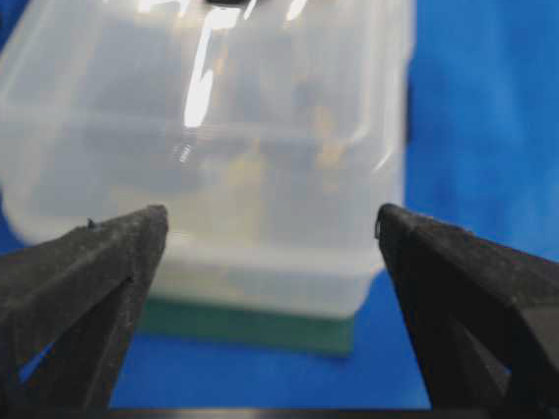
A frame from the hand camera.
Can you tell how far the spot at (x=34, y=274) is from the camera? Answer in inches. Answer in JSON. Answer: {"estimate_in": 4.1}
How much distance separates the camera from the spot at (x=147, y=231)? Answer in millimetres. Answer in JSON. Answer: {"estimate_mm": 148}
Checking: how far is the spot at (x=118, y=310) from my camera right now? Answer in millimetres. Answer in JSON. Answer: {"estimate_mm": 138}
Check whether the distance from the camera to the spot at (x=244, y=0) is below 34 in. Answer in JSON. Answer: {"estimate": true}
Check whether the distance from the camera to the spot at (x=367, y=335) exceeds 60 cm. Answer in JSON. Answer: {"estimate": false}
